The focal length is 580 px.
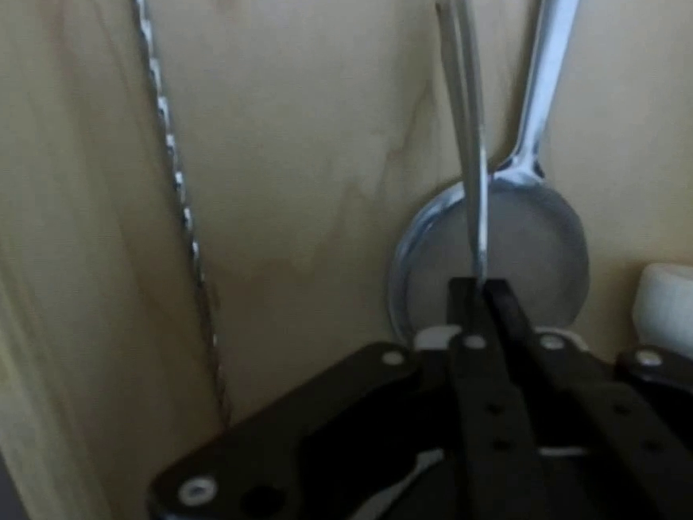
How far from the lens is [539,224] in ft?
0.658

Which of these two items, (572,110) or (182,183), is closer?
(182,183)

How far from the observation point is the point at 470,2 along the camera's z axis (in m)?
0.166

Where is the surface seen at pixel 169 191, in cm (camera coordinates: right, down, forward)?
(-5.1, -2.0, 17.1)

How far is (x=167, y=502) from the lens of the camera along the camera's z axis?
0.271 feet

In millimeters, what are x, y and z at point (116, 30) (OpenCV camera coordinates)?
(-61, -61, 157)

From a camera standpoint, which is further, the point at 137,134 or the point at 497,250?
the point at 497,250

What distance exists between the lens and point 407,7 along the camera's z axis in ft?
0.572

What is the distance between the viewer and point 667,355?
11.9 centimetres

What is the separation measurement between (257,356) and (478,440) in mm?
116

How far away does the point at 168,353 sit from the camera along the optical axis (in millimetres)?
184

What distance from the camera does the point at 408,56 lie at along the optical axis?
0.178m

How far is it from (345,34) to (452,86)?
36 millimetres

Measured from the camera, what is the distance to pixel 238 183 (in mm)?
177

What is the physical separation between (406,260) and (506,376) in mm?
84

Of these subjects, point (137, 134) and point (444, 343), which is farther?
point (137, 134)

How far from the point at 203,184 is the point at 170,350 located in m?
0.053
